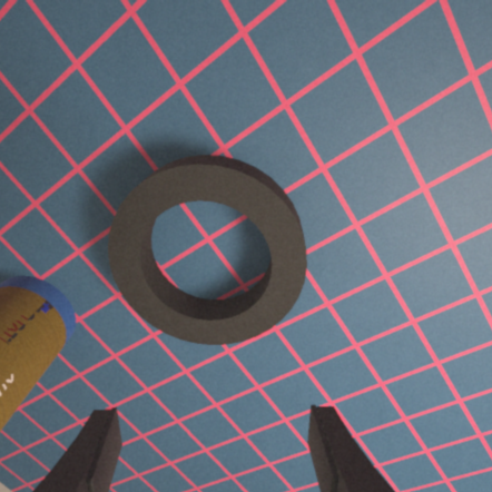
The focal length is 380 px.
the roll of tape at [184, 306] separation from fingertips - 12.7 centimetres
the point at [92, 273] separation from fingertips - 16.8 centimetres
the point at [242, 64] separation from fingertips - 16.7 centimetres
